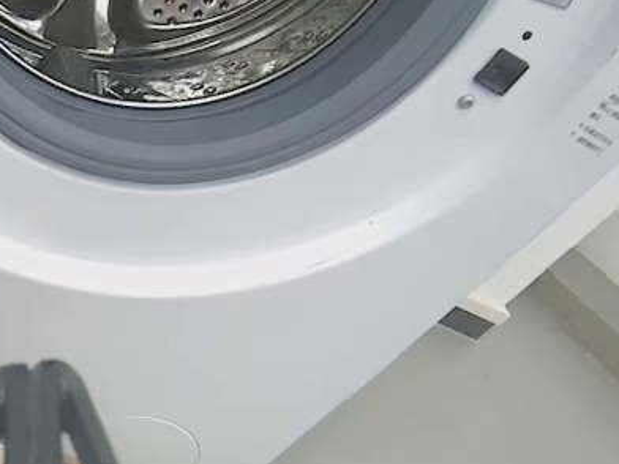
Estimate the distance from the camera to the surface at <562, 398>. The depth is 156.1 centimeters.
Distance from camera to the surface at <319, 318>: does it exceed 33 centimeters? yes
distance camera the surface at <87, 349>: 55.6 centimeters.
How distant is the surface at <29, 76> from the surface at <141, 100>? About 7.5 centimeters, straight-line.
